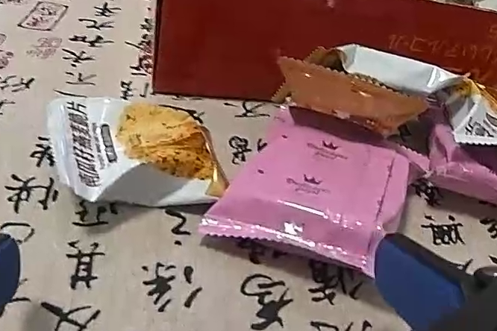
(1) Based on the photo, is the cracker packet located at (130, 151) too wide to grip with fingers that open to 15 cm? Write 1 for yes and 0 for no.
Solution: 0
(2) hey, quick one: which side does the cracker packet need to scoot toward to be centred horizontally in the picture?
Solution: right
